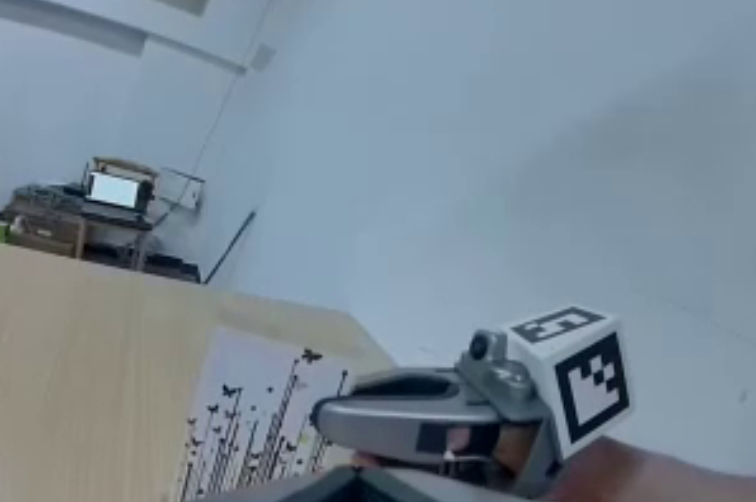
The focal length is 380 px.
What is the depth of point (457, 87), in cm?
76.2
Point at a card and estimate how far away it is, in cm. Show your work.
Position in the image: (257, 406)
Edge pixels: (191, 410), (321, 445)
Apparent size = sqrt((321 - 191)**2 + (445 - 410)**2) = 135 px
True size ~ 8.0 cm
Distance = focal length * true size / apparent size = 380 * 8.0 / 135 = 22.5 cm
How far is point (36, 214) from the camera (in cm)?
194.4
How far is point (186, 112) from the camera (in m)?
2.277
